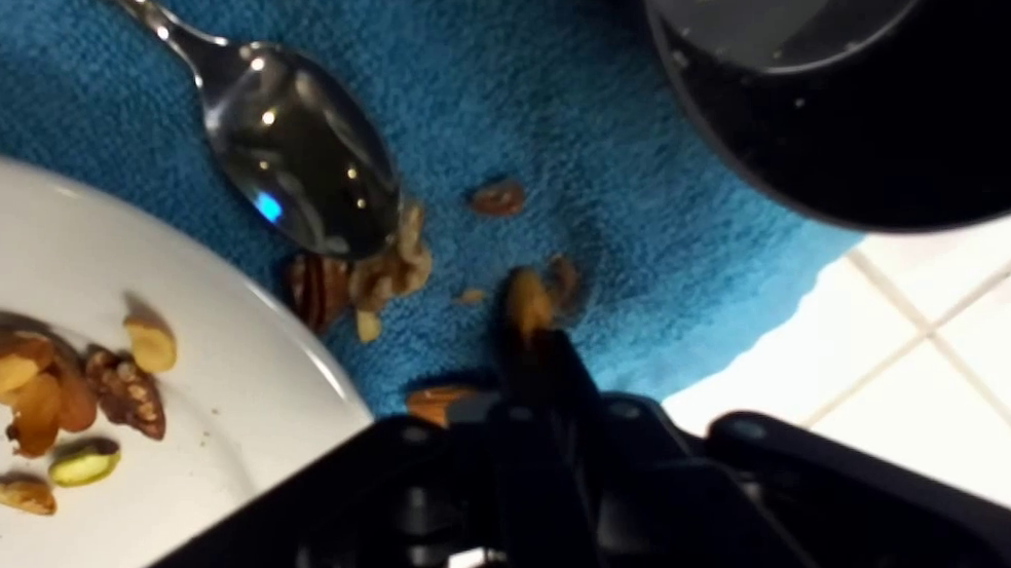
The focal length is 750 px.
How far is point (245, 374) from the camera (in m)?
0.16
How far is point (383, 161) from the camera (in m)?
0.15
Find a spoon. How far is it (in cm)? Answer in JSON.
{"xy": [296, 145], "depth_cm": 14.7}
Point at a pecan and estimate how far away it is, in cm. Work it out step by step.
Pixel: (123, 386)
Edge pixels: (86, 376), (164, 408)
Size in the image = sqrt((164 - 86)^2 + (408 - 376)^2) = 84 px
Actual size ≈ 1.8 cm
Distance = focal length * actual size / size in the image = 750 * 1.8 / 84 = 16.1 cm
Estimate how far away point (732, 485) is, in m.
0.10
